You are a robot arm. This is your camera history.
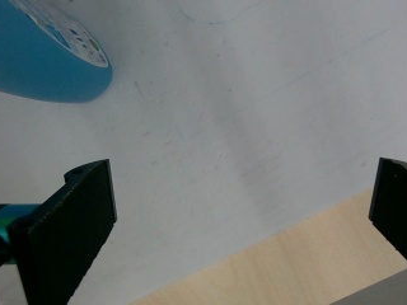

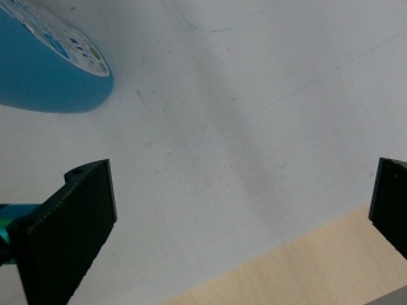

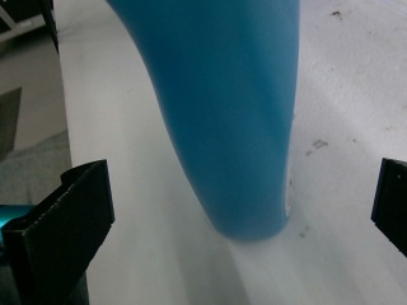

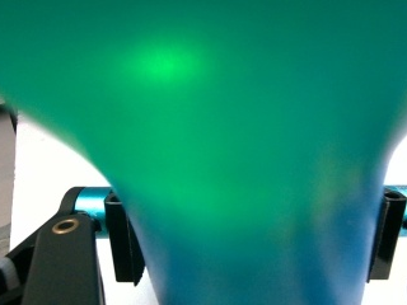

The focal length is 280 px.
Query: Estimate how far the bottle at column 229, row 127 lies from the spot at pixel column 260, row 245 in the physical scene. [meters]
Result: About 0.027m
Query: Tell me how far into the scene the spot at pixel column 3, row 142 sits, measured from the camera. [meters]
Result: About 1.887m
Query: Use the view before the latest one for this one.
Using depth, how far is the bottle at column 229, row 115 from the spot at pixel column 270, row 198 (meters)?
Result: About 0.051m
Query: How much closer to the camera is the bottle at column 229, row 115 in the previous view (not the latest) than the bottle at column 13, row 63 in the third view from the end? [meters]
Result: 0.042m
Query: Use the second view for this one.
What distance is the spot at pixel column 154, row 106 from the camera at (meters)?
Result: About 0.241m
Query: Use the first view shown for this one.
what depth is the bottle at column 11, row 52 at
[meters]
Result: About 0.124m
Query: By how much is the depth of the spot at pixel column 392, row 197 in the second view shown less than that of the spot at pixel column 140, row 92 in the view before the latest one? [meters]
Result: 0.154m
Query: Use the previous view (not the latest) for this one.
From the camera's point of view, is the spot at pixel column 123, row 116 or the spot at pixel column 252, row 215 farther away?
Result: The spot at pixel column 123, row 116
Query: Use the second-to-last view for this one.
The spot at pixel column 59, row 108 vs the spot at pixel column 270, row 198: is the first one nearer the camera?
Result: No
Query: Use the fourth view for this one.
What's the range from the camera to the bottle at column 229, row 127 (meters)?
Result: About 0.045m
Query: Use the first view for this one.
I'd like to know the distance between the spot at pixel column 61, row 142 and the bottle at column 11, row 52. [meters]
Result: About 0.143m
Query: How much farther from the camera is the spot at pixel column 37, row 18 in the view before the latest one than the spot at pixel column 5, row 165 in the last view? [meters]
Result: 0.415m
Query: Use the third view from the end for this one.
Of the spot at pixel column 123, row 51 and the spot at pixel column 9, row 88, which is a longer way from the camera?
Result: The spot at pixel column 123, row 51
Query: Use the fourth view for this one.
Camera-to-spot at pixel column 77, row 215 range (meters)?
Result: About 0.075m
